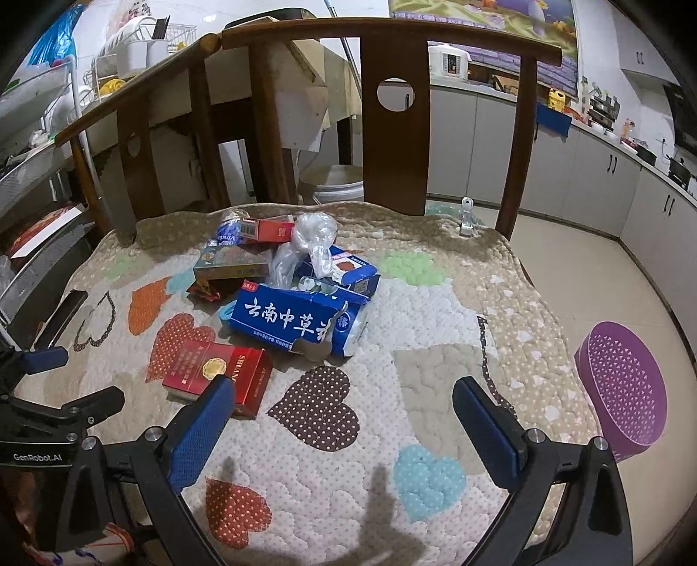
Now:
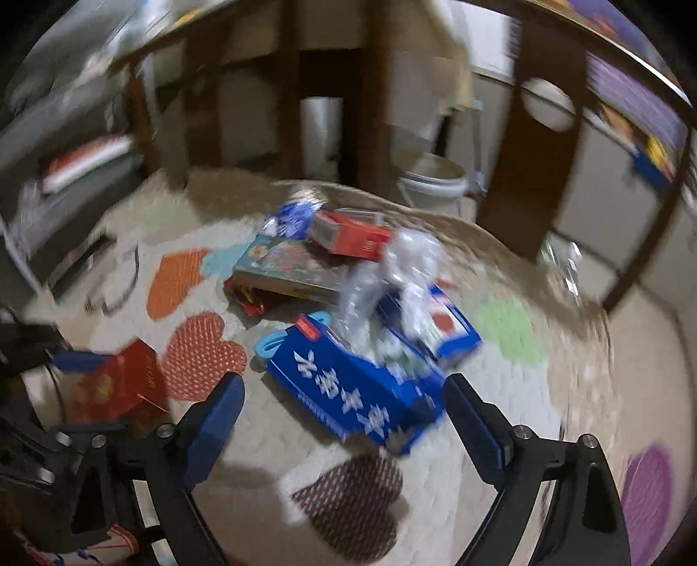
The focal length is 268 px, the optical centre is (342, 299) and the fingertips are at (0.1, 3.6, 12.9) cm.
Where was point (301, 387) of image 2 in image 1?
[254, 325]
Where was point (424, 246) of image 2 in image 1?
[320, 220]
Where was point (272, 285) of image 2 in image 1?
[221, 273]
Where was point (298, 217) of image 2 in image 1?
[232, 233]
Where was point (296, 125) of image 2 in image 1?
[216, 168]
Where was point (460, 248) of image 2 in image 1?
[359, 224]
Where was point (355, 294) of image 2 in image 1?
[280, 266]
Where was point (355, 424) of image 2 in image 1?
[294, 333]
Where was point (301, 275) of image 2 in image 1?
[239, 261]
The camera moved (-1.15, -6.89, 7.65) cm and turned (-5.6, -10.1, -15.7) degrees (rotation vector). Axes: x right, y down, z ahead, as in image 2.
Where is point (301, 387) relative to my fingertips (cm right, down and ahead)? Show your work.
In image 1: (254, 325)
Lens distortion: small
Without the rotation = (254, 325) rotated by (5.6, 10.1, 15.7) degrees = (303, 281)
Shift in y = 281 - 387 = -106 px
Pixels from centre = 281 - 299 = -18 px
Depth = (focal length * move down - pixels from centre * move ahead) / shift = (268 * (-6.89) - (-18) * 7.65) / (-106) = (-1846.52 - (-137.7)) / (-106) = -1708.82 / (-106) = 16.1 cm
Right of the camera: about -2.6 cm
Down from the camera: about 5.5 cm
From the fingertips = (right, down, depth) - fingertips = (-2.6, 5.5, 16.1) - (0.1, 3.6, 12.9) = (-2.7, 1.9, 3.2) cm
Between the fingers? no
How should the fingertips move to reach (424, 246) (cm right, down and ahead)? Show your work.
In image 1: (320, 220)
Lens distortion: small
Without the rotation = (320, 220) rotated by (5.6, 10.1, 15.7) degrees = (394, 193)
Shift in y = 193 - 246 = -53 px
Pixels from centre = 193 - 299 = -106 px
Depth = (focal length * move down - pixels from centre * move ahead) / shift = (268 * (-6.89) - (-106) * 7.65) / (-53) = (-1846.52 - (-810.9)) / (-53) = -1035.62 / (-53) = 19.5 cm
Right of the camera: about 6.3 cm
Down from the camera: about -4.1 cm
From the fingertips = (right, down, depth) - fingertips = (6.3, -4.1, 19.5) - (0.1, 3.6, 12.9) = (6.2, -7.7, 6.6) cm
Between the fingers? no
